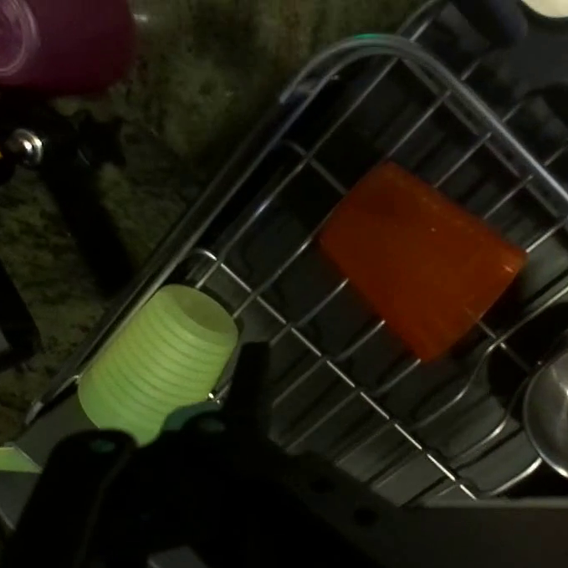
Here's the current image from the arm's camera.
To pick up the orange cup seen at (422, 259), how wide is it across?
8.9cm

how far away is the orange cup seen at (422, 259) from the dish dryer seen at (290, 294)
12.7cm

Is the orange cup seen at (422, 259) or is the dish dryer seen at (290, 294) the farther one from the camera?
the dish dryer

